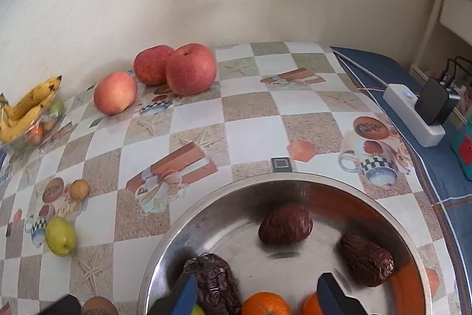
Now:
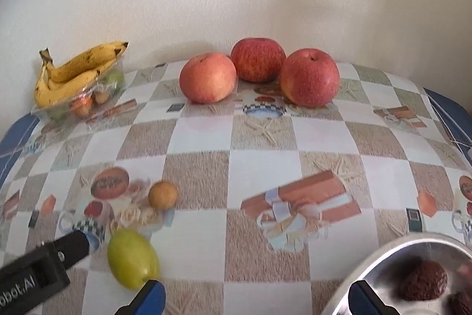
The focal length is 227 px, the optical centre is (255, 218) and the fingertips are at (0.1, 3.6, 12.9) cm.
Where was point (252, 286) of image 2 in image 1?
[130, 242]
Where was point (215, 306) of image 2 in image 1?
[108, 260]
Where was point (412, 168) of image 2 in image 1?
[285, 120]
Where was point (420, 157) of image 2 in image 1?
[298, 109]
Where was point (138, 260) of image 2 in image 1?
[57, 233]
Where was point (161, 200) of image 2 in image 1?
[76, 193]
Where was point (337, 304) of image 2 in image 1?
[166, 244]
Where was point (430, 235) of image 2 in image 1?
[274, 174]
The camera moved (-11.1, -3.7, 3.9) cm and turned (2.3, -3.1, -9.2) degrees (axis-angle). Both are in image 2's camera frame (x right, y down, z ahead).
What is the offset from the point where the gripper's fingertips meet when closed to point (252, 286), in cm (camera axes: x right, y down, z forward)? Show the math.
Match in image 1: (130, 242)
Lens distortion: too large to triangulate
Depth by eye ≈ 16.1 cm
Right of the camera = (x - centre x) · depth / focal length = (252 - 255) · 16.1 / 227 = -0.2 cm
Down from the camera = (y - centre y) · depth / focal length = (286 - 218) · 16.1 / 227 = 4.8 cm
Offset = (right, down, depth) - fingertips = (-0.2, 4.8, 16.1) - (0.1, 3.6, 12.9) = (-0.3, 1.2, 3.2) cm
Is that point where the fingertips would close? no
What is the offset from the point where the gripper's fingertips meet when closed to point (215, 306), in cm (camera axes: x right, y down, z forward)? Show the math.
Match in image 1: (108, 260)
Lens distortion: too large to triangulate
Depth by eye ≈ 15.5 cm
Right of the camera ≈ -2.9 cm
Down from the camera ≈ 6.4 cm
Offset = (right, down, depth) - fingertips = (-2.9, 6.4, 15.5) - (0.1, 3.6, 12.9) = (-3.0, 2.8, 2.6) cm
Is that point where the fingertips would close? no
